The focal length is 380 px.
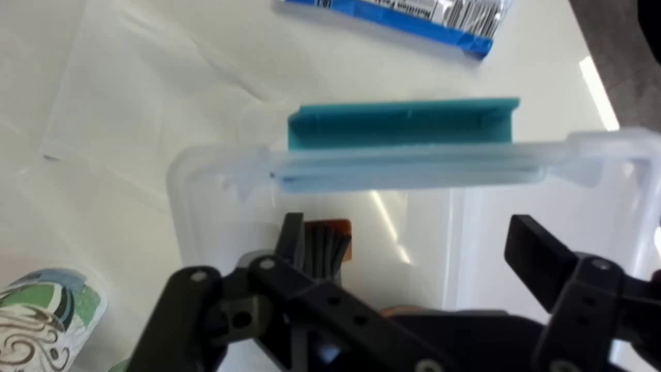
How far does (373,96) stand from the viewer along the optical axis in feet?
0.80

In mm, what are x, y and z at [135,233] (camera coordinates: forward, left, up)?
(275, 143, -33)

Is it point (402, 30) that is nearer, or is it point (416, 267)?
point (402, 30)

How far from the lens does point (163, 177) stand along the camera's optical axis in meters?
0.26

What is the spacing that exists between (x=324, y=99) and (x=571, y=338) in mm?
197

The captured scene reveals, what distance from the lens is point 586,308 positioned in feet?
0.29

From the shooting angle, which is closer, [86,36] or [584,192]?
[86,36]

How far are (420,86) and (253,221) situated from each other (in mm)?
147

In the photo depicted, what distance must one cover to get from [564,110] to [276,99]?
7.43 inches

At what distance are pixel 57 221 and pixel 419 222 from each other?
0.26 meters

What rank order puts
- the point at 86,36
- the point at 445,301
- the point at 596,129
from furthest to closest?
the point at 445,301
the point at 596,129
the point at 86,36

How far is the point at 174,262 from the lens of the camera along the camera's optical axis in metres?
0.28

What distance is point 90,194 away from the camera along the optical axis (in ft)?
0.87

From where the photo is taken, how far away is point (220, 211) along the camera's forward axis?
0.27m

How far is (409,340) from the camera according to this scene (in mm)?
75

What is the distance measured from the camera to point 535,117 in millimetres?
251

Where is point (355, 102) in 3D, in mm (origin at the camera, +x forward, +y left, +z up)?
(246, -15, 56)
